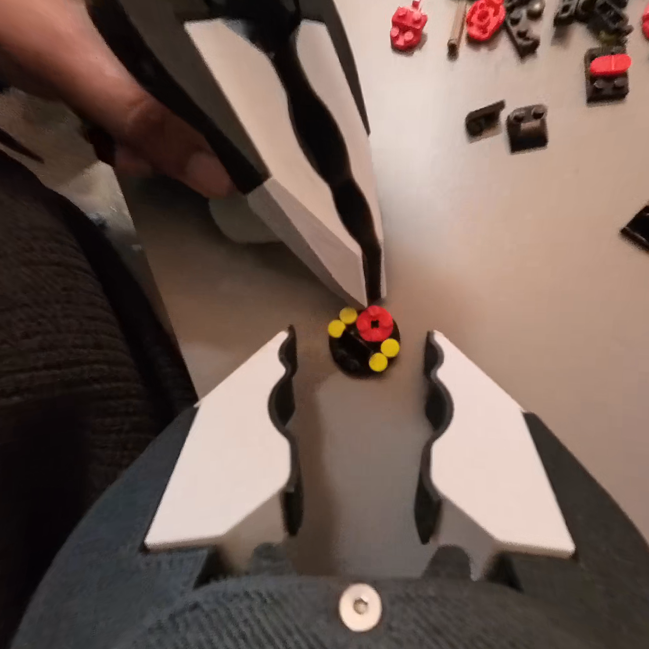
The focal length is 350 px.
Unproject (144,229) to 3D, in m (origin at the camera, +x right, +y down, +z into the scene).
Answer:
(-0.093, -0.049, 0.208)

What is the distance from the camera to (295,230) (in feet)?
0.424

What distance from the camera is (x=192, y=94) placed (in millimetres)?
105

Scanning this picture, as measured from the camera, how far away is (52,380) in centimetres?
13.3

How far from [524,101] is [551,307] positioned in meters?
0.100

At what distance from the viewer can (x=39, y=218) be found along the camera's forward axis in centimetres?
16.9

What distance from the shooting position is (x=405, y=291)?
0.162 m

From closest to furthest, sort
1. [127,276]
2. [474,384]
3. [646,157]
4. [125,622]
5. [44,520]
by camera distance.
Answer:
1. [125,622]
2. [474,384]
3. [44,520]
4. [646,157]
5. [127,276]

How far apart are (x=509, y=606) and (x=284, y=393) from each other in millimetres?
72

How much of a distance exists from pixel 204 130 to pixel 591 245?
0.154m

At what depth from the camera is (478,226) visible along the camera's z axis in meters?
0.160

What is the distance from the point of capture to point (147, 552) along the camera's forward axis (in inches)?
2.37

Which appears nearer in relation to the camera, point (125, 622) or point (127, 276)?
point (125, 622)

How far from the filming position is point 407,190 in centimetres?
17.4

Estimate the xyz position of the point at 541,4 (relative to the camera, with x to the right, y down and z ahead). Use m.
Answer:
(0.105, -0.150, 0.175)

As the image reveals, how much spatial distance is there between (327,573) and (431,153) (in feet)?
0.647

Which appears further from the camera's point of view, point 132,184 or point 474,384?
point 132,184

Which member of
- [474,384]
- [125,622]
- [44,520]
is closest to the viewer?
[125,622]

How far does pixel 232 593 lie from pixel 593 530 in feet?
0.203

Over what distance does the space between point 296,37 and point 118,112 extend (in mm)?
65

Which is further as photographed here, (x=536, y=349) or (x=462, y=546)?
(x=536, y=349)

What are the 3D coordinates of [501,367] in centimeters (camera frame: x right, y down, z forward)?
(7.7, 1.9, 14.2)

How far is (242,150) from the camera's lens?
0.370 feet
